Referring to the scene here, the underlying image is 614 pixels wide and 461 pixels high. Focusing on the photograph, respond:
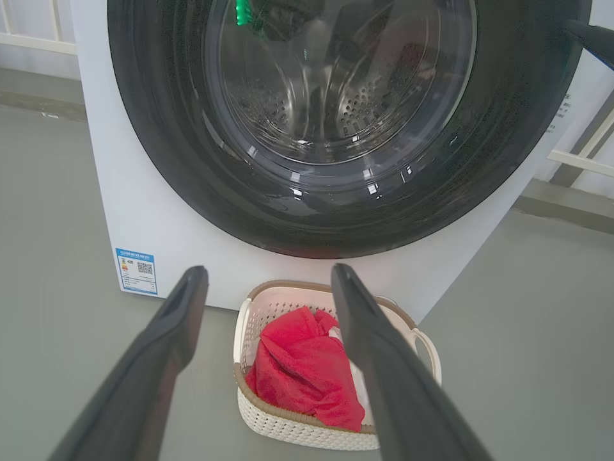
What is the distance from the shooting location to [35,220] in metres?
0.729

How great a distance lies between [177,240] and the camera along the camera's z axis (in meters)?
0.526

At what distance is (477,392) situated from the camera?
26.18 inches

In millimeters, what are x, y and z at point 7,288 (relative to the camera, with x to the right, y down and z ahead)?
(-622, 119, 563)

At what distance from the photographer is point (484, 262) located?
1.080 meters

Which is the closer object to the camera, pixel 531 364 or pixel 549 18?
pixel 549 18

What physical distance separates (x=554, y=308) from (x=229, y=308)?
95.7 centimetres

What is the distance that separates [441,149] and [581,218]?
151.7 centimetres

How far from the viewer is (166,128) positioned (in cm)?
38.1

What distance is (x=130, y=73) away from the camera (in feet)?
1.124

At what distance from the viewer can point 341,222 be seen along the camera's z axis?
47.0 centimetres

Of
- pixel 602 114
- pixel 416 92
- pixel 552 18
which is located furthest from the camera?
pixel 602 114

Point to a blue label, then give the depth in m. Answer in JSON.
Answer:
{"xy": [137, 270], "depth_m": 0.569}

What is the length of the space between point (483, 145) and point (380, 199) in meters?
0.137

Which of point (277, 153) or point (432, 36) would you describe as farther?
point (277, 153)

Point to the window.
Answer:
[339,96]

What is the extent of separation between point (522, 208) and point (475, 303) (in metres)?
0.821

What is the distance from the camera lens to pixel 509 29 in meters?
0.341

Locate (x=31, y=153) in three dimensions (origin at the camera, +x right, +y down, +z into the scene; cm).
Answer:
(-95.1, -27.3, 97.1)
